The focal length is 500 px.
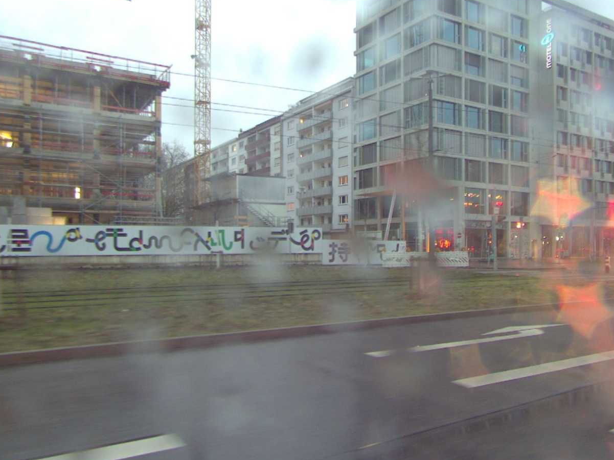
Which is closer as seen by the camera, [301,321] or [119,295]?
[301,321]

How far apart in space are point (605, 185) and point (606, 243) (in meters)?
54.5

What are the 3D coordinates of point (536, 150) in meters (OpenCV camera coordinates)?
(29.95, -9.99, 68.10)

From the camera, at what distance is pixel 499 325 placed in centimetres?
864

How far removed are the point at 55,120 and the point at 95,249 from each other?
1626 cm

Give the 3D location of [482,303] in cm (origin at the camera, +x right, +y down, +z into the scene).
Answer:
(364, 147, 1073)

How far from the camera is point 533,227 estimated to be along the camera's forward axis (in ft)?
223

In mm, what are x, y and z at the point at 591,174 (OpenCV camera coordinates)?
(39132, -7381, 72044)

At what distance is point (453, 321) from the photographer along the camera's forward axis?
29.1 feet

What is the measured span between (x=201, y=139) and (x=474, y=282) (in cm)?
5573

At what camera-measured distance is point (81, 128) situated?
47.0 metres

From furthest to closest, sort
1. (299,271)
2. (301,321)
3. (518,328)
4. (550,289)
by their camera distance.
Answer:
1. (299,271)
2. (550,289)
3. (518,328)
4. (301,321)

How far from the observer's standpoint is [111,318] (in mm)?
8578

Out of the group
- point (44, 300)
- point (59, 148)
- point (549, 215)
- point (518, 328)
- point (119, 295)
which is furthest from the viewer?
point (549, 215)

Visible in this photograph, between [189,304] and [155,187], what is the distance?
116ft

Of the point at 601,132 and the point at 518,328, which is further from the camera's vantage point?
the point at 601,132

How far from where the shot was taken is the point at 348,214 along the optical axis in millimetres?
78029

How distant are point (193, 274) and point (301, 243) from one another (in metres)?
20.4

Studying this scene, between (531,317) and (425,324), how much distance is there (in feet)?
6.26

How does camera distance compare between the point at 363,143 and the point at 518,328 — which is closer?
the point at 518,328

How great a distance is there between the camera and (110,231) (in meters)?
34.8

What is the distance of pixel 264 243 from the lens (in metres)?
39.7

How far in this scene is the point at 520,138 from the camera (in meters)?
67.4
